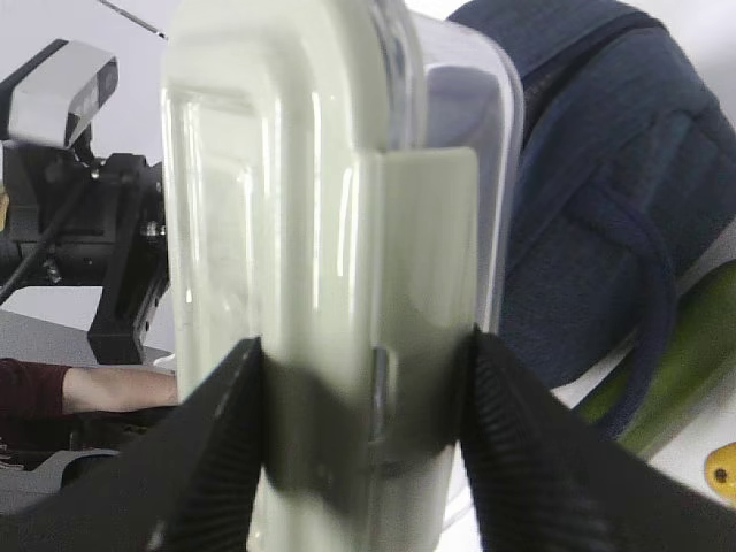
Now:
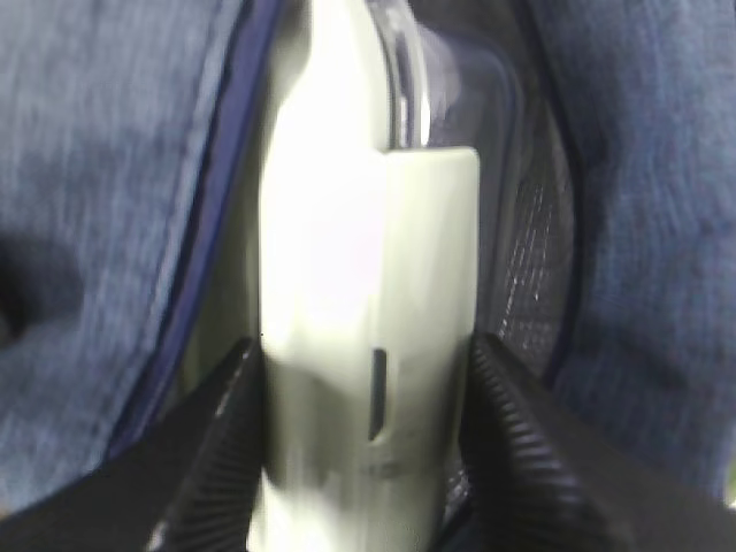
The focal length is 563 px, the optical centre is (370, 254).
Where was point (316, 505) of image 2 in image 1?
moved
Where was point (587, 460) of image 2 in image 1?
on the gripper
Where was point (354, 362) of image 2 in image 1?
moved
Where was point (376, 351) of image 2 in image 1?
moved
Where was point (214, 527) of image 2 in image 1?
on the gripper
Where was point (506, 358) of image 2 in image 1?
on the gripper
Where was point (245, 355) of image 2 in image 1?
on the gripper
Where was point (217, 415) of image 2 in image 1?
on the gripper
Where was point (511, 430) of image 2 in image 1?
on the gripper
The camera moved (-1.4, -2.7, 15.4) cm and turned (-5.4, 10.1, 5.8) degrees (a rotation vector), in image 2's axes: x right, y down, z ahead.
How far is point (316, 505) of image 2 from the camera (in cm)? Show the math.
Match in image 1: it moved, so can't triangulate
Depth: about 10.3 cm
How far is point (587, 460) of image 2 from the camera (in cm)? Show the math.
Match in image 1: it moves with the camera, so can't triangulate
Depth: about 7.3 cm
